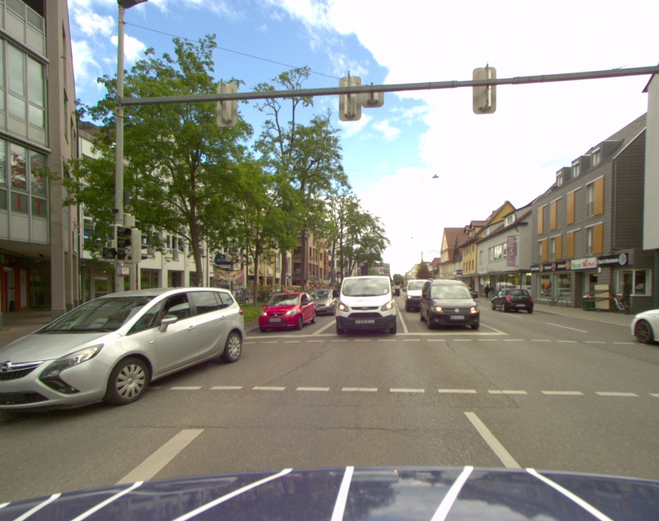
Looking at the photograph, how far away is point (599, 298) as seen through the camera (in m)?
20.4

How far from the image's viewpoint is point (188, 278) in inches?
1301

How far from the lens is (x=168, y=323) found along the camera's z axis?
657 centimetres

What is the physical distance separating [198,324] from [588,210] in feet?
83.7

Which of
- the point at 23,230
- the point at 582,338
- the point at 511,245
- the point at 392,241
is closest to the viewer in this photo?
the point at 582,338

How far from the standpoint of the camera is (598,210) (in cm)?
2120

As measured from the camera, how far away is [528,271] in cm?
3443

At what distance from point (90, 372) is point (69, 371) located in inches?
8.6

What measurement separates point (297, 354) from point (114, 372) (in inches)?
185

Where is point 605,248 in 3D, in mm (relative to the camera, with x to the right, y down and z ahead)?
(16671, -693, 20322)

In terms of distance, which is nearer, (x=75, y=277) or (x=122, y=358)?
(x=122, y=358)

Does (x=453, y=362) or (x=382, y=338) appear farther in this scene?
(x=382, y=338)

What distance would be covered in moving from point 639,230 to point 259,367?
2314 centimetres

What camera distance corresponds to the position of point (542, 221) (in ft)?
96.6

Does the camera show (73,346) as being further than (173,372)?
No

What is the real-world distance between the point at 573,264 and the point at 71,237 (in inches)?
1217

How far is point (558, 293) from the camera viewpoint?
26452 millimetres

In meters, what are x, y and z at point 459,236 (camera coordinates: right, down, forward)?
(25.50, -4.50, 67.26)

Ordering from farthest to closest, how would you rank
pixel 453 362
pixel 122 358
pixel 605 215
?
pixel 605 215
pixel 453 362
pixel 122 358

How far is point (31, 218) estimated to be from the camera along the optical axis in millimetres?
14642

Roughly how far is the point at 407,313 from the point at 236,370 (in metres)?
15.7

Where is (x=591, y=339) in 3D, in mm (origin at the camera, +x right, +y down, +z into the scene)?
(8519, 2548, 10677)

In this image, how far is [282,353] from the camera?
9233 mm
